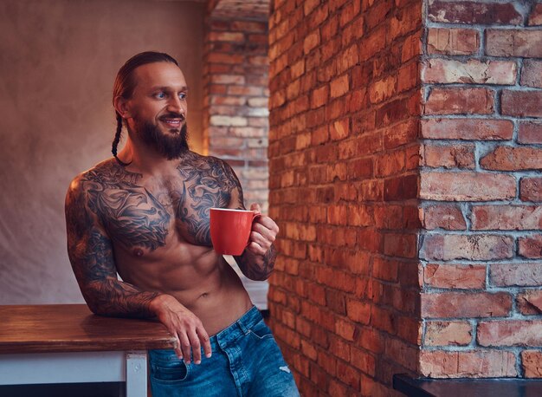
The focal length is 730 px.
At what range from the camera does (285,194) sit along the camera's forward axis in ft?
11.2

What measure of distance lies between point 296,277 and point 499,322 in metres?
1.40

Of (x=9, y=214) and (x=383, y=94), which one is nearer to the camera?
(x=383, y=94)

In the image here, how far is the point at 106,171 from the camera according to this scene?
7.14 ft

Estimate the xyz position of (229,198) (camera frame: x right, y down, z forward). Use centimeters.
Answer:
(-13, 0, 233)

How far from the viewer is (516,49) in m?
1.94

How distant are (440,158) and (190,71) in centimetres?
447

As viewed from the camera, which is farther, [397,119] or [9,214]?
[9,214]

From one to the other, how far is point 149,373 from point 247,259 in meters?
0.62

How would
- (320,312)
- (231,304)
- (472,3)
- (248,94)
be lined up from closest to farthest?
(472,3), (231,304), (320,312), (248,94)

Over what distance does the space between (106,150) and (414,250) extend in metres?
4.49

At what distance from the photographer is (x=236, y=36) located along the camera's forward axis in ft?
19.3

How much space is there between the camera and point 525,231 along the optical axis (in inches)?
76.7

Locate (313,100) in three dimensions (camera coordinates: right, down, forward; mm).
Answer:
(174, -396, 2973)

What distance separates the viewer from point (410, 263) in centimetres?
200

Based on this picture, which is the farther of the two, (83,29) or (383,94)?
(83,29)

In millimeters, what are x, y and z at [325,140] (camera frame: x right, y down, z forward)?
(212, -222, 2820)

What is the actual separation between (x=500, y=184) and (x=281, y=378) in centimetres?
84

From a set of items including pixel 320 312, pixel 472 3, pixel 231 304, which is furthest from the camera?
pixel 320 312

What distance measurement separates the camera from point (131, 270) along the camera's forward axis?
7.20 ft

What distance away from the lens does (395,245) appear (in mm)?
2127

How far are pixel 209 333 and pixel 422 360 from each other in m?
0.66

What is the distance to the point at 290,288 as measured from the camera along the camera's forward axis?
336 cm
